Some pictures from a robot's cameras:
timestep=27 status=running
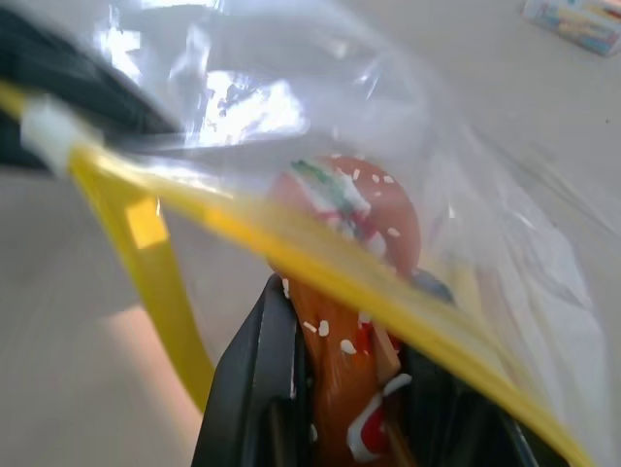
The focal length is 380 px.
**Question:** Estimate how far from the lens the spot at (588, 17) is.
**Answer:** 12.0 in

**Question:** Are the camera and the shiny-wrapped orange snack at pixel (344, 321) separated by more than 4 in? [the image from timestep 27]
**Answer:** no

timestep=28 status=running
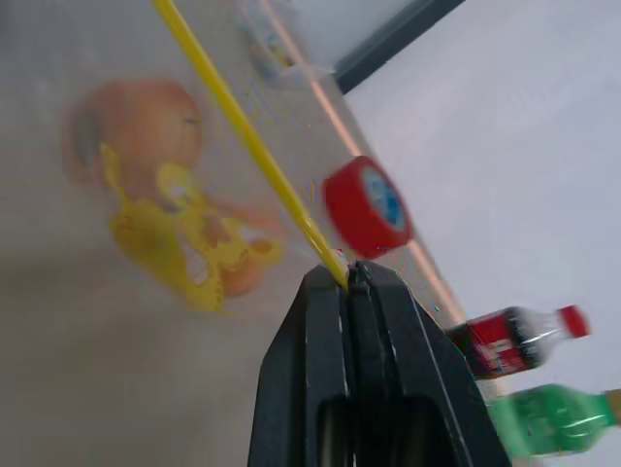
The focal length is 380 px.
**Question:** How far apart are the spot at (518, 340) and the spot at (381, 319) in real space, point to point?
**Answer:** 15.3 in

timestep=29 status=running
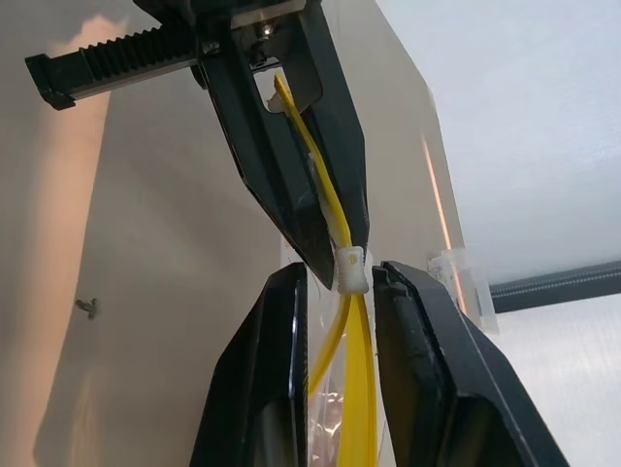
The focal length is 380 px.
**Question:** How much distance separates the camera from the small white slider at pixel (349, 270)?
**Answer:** 3.8 in

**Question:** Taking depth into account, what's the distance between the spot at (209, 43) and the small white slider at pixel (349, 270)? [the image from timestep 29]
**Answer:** 2.7 in

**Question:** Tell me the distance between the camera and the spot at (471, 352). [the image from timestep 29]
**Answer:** 2.4 in

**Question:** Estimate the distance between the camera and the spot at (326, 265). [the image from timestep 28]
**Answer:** 3.3 in

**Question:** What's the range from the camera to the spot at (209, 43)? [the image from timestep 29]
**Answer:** 3.8 in

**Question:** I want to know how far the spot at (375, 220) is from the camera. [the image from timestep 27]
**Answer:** 2.9 in

